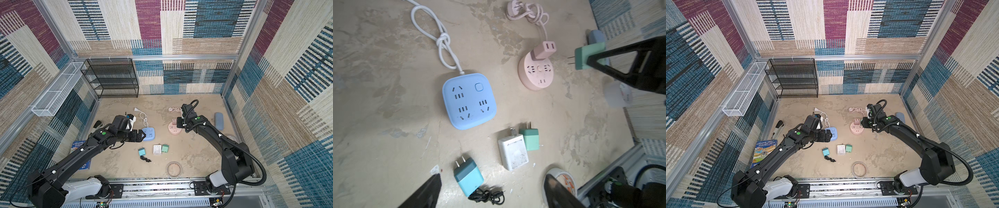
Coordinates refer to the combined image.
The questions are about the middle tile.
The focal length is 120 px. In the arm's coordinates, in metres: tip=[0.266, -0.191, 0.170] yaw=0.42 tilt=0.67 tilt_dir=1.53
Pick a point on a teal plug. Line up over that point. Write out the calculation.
Teal plug: at (469, 175)
Spot straight below the gripper: (465, 136)
Offset right in the image ~ 0.004 m
Offset up in the image ~ -0.061 m
Image right, in the arm's axes = (cos(yaw), sin(yaw)) = (cos(0.42), sin(0.42)) = (0.913, 0.408)
Image up, in the arm's axes = (-sin(yaw), cos(yaw)) = (-0.408, 0.913)
Move = offset right * image right + offset up * image up = 0.004 * (0.913, 0.408) + (-0.061) * (-0.408, 0.913) = (0.029, -0.054) m
Goal = tip + move = (0.266, -0.191) + (0.029, -0.054) = (0.295, -0.245) m
Length of the move = sqrt(0.029**2 + (-0.054)**2) = 0.061 m
Already lined up (within 0.02 m)? 0.061 >= 0.02, so no
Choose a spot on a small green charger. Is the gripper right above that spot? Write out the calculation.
Small green charger: at (530, 139)
Spot straight below the gripper: (465, 136)
Offset right in the image ~ 0.144 m
Offset up in the image ~ -0.012 m
Image right, in the arm's axes = (cos(yaw), sin(yaw)) = (cos(0.42), sin(0.42)) = (0.913, 0.408)
Image up, in the arm's axes = (-sin(yaw), cos(yaw)) = (-0.408, 0.913)
Move = offset right * image right + offset up * image up = 0.144 * (0.913, 0.408) + (-0.012) * (-0.408, 0.913) = (0.136, 0.048) m
Goal = tip + move = (0.266, -0.191) + (0.136, 0.048) = (0.402, -0.143) m
Length of the move = sqrt(0.136**2 + 0.048**2) = 0.144 m
Lined up (within 0.02 m)? 0.144 >= 0.02, so no
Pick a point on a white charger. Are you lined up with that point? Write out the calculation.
White charger: at (513, 153)
Spot straight below the gripper: (465, 136)
Offset right in the image ~ 0.094 m
Offset up in the image ~ -0.033 m
Image right, in the arm's axes = (cos(yaw), sin(yaw)) = (cos(0.42), sin(0.42)) = (0.913, 0.408)
Image up, in the arm's axes = (-sin(yaw), cos(yaw)) = (-0.408, 0.913)
Move = offset right * image right + offset up * image up = 0.094 * (0.913, 0.408) + (-0.033) * (-0.408, 0.913) = (0.099, 0.008) m
Goal = tip + move = (0.266, -0.191) + (0.099, 0.008) = (0.365, -0.183) m
Length of the move = sqrt(0.099**2 + 0.008**2) = 0.099 m
Lined up (within 0.02 m)? 0.099 >= 0.02, so no
